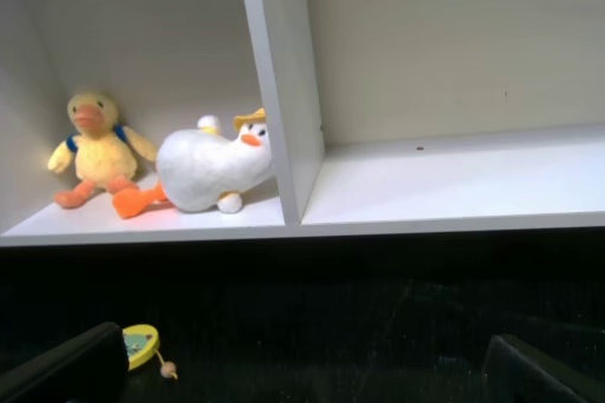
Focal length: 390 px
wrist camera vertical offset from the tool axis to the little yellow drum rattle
Moving 7.2in down aligns it.

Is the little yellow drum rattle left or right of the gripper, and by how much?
Something like 6.1in to the left.

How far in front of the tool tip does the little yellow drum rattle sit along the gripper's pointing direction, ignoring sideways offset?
Roughly 6.9in.

